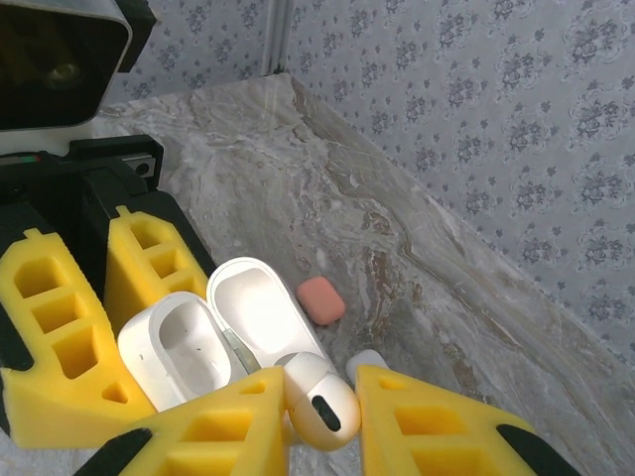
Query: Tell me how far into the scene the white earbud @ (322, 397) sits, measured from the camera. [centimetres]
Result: It's about 8.3 centimetres away.
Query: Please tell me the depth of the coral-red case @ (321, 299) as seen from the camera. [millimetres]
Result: Its depth is about 462 millimetres.
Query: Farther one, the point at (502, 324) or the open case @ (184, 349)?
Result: The more distant is the point at (502, 324).
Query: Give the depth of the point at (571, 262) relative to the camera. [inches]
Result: Maybe 21.4 inches.
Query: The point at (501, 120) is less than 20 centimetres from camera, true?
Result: nope
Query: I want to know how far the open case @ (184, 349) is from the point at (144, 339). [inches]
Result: Estimated: 0.4 inches.
